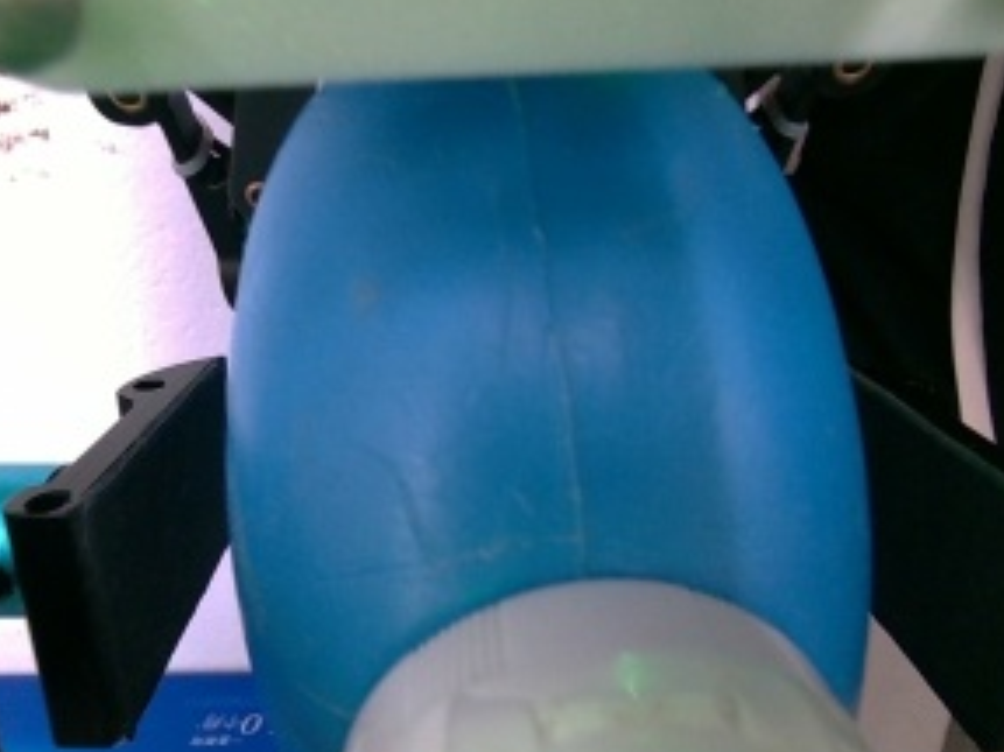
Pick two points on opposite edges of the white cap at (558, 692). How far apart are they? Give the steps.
Real size ≈ 3.3 cm
Opposite edges: (372, 692), (827, 692)
Size in pixels = 827 - 372 = 455 px
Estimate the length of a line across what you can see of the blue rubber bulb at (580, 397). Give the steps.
Real size ≈ 5.6 cm
Opposite edges: (230, 459), (840, 352)
Size in pixels = sqrt((840 - 230)^2 + (459 - 352)^2) = 619 px
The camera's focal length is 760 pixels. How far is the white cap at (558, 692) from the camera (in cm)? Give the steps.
Depth = focal length * real size / size in pixels = 760 * 3.3 / 455 = 5.5 cm
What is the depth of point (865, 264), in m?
0.364
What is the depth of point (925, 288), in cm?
35.7
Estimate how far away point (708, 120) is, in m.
0.068
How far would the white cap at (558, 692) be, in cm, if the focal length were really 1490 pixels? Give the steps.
Depth = focal length * real size / size in pixels = 1490 * 3.3 / 455 = 10.8 cm
